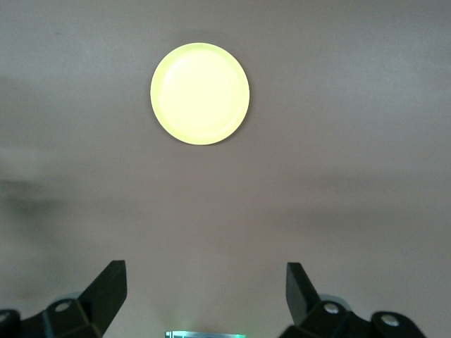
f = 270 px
Looking at the yellow plate, how wide is it?
Answer:
186mm
Looking at this photo, what's the depth of the yellow plate?
Answer:
519mm
